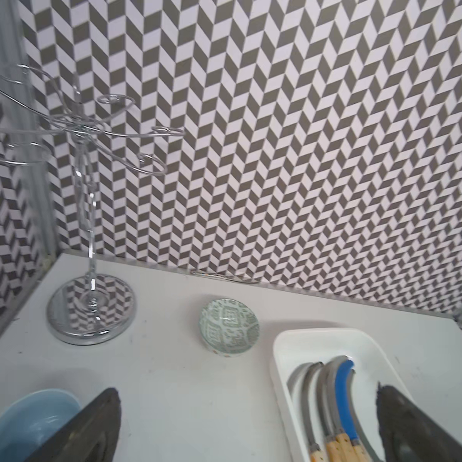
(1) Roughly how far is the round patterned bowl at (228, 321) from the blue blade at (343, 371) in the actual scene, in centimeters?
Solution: 26.0 cm.
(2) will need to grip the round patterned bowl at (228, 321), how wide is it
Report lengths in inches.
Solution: 4.6 in.
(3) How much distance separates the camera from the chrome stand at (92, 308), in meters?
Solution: 0.501 m.
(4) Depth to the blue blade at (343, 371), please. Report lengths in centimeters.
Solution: 54.4 cm.
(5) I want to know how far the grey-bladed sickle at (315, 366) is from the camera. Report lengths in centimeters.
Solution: 53.4 cm.
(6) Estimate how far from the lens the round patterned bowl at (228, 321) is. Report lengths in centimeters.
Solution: 53.5 cm.
